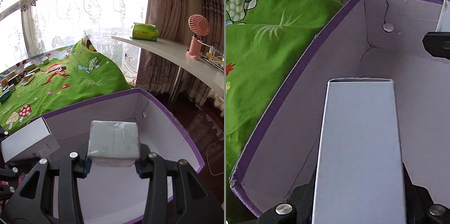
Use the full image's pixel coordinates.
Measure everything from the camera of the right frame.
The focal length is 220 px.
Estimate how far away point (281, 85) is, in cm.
19.7
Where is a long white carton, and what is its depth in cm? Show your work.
Position in the image: (359, 160)
Edge pixels: (317, 163), (402, 163)
Size in pixels = 402 - 317 = 85 px
True size: about 3.5 cm
Depth = focal length * true size / size in pixels = 220 * 3.5 / 85 = 9.1 cm
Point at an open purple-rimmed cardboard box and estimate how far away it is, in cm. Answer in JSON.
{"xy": [277, 121], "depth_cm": 19.9}
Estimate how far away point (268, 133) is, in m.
0.189
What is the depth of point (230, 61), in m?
0.253
